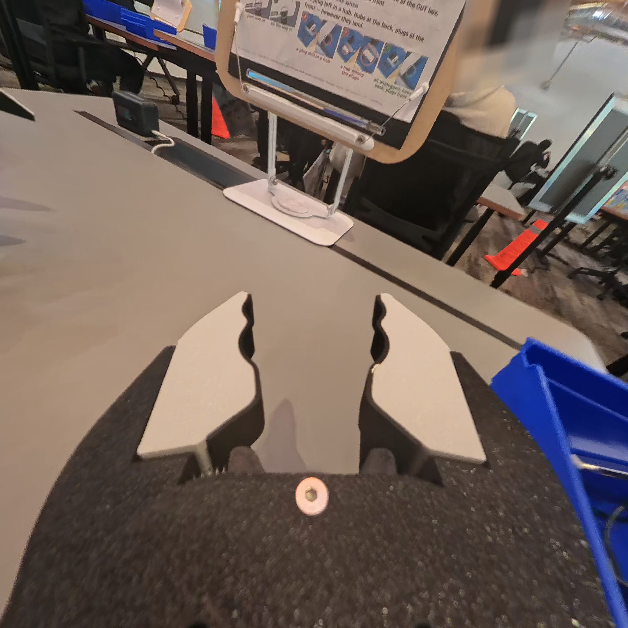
**Question:** What distance is point (263,55) from the camera at? In cm, please.
**Answer:** 37.0 centimetres.

**Question:** How far away from the viewer does point (214,220) sit? In cm, please.
**Answer:** 40.4 centimetres.

**Question:** From where the camera is, is point (331,29) the more distant one compared to point (548,108)? Reply YES or NO.
**Answer:** NO.

**Question:** Does point (535,349) lie beyond 39 centimetres of the camera? Reply YES or NO.
**Answer:** NO.

**Question:** What's the depth of point (488,342) in this frame? In cm, please.
**Answer:** 38.5 centimetres.

**Question:** Point (339,99): less than 50 centimetres from camera? Reply YES or NO.
**Answer:** YES.

**Question:** What's the straight distance from point (263,55) over to point (214,220)? In cm, please.
**Answer:** 23.6 centimetres.

